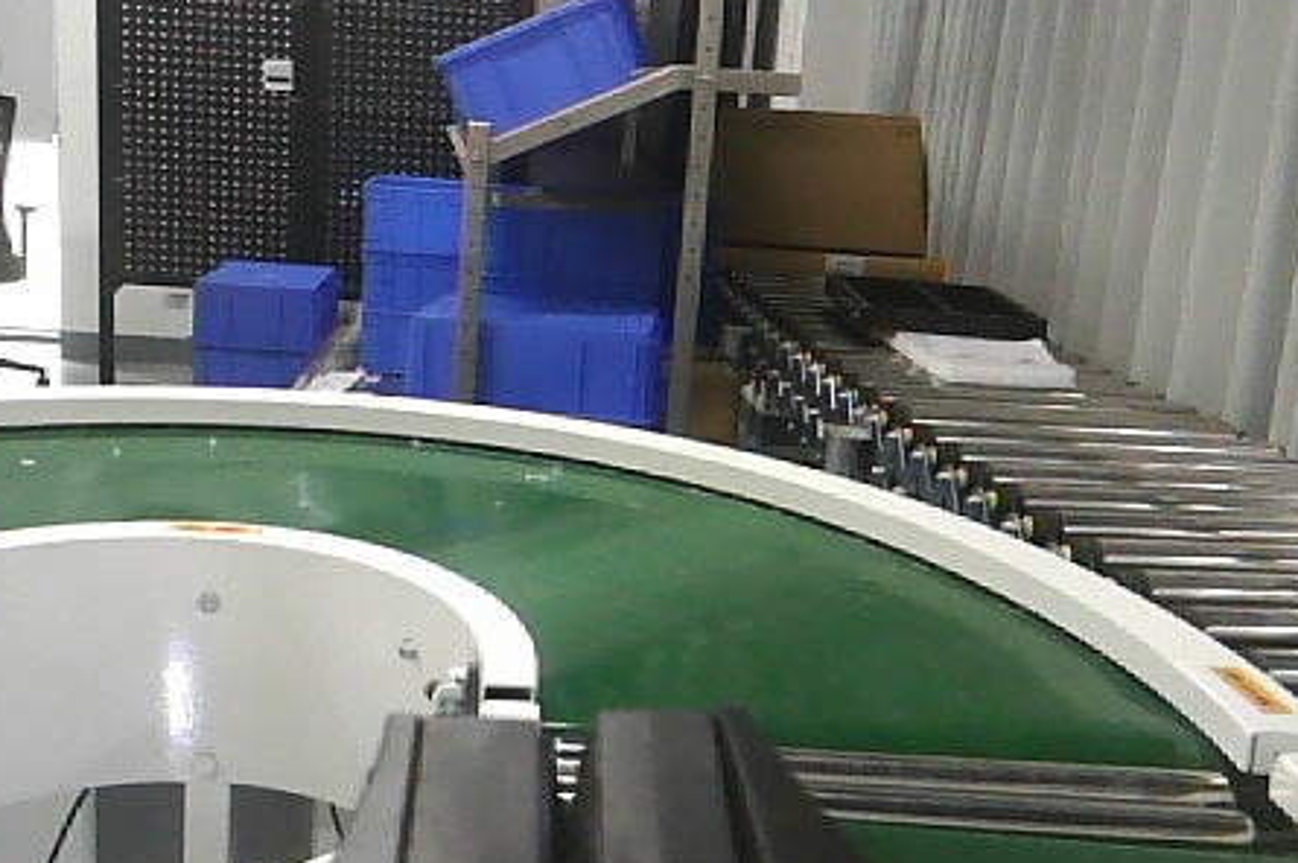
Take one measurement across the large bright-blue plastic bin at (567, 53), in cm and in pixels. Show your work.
Real size: about 37.2 cm
Edge pixels: (452, 101), (636, 26)
Size in pixels = sqrt((636 - 452)^2 + (101 - 26)^2) = 199 px
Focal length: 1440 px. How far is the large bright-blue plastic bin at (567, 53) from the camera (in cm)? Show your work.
Distance = focal length * real size / size in pixels = 1440 * 37.2 / 199 = 269.2 cm
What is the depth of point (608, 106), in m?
2.519
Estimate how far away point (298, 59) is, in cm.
451.9
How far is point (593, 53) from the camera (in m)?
2.681
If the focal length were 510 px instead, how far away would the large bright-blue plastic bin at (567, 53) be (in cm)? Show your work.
Distance = focal length * real size / size in pixels = 510 * 37.2 / 199 = 95.3 cm
